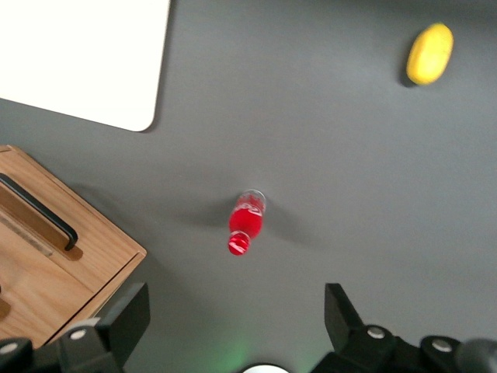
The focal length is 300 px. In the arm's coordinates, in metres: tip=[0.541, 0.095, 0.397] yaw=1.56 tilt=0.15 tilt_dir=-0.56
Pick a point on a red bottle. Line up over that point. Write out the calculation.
Red bottle: pixel (245, 219)
Where the gripper would land: (265, 158)
Offset right in the picture ≈ -0.025 m
Offset up in the picture ≈ -0.073 m
Picture right, in the arm's axes = (cos(yaw), sin(yaw)) = (cos(1.56), sin(1.56)) = (0.011, 1.000)
Picture up, in the arm's axes = (-sin(yaw), cos(yaw)) = (-1.000, 0.011)
Move = offset right × picture right + offset up × picture up = -0.025 × (0.011, 1.000) + (-0.073) × (-1.000, 0.011) = (0.073, -0.026) m
New position = tip + move = (0.541, 0.095) + (0.073, -0.026) = (0.614, 0.069) m
Distance to move = √(0.073² + (-0.026)²) = 0.077 m
Lined up before the move (within 0.02 m)? 0.077 ≥ 0.02, so no
